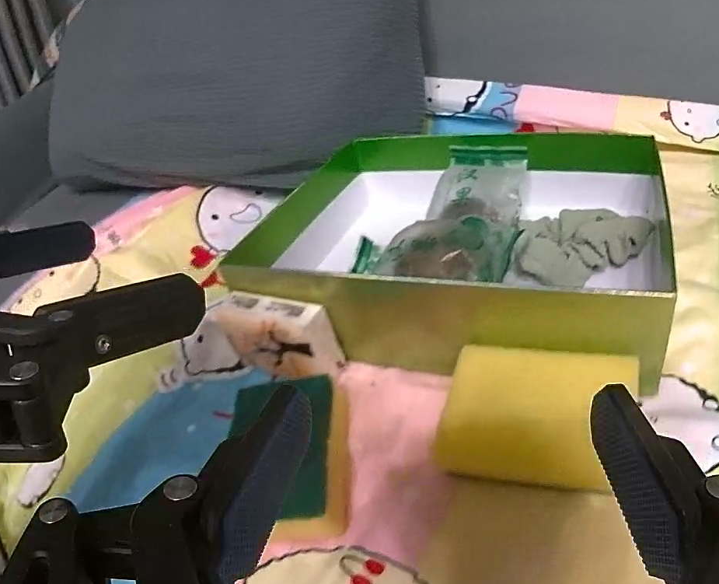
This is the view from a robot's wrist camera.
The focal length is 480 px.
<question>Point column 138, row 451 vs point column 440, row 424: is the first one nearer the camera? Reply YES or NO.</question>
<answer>NO</answer>
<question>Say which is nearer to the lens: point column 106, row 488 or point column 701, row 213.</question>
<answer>Point column 106, row 488</answer>
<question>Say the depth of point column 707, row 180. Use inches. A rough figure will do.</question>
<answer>14 inches</answer>
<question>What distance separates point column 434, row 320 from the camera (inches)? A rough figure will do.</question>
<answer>10 inches</answer>
